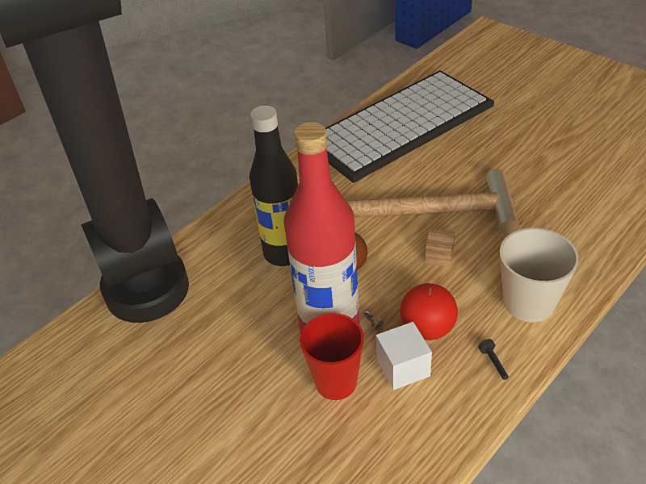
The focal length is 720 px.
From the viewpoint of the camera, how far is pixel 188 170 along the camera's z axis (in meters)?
2.47

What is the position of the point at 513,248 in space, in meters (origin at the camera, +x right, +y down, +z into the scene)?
(0.234, 0.007, 0.888)

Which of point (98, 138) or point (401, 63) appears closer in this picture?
point (98, 138)

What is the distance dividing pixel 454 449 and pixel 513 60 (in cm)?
79.5

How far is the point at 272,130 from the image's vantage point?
847 millimetres

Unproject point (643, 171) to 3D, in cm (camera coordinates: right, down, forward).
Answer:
(47.7, -10.5, 107.3)

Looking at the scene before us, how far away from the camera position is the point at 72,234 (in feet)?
7.48

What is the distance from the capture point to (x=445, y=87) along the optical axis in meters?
1.23

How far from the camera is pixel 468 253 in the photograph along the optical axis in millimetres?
979

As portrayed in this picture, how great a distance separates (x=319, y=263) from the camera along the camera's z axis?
0.77 meters

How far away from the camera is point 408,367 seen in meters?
0.81

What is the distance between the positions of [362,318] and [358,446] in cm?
17.9

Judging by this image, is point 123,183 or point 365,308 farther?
point 365,308

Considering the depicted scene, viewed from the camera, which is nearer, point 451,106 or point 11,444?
point 11,444

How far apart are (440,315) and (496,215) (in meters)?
0.23

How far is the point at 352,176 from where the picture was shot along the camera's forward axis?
1.09 m

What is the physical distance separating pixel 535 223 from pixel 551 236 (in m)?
0.14
